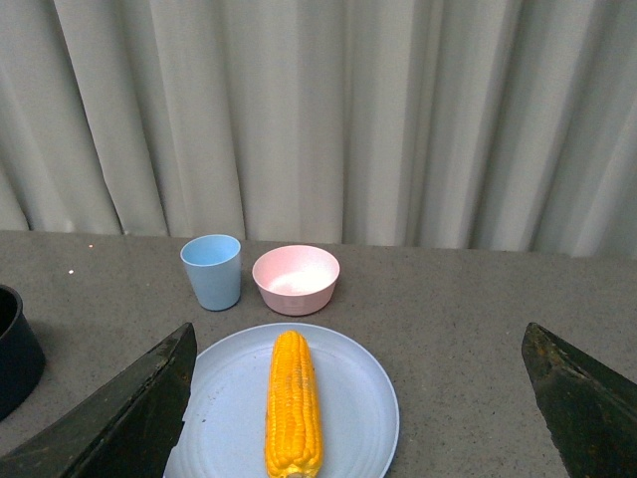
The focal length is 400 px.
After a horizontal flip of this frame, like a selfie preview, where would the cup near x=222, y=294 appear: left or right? right
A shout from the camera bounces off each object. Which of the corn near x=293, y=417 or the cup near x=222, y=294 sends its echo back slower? the cup
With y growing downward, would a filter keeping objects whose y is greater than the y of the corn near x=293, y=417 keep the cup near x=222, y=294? no
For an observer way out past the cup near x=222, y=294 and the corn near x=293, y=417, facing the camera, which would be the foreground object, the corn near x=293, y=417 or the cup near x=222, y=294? the cup
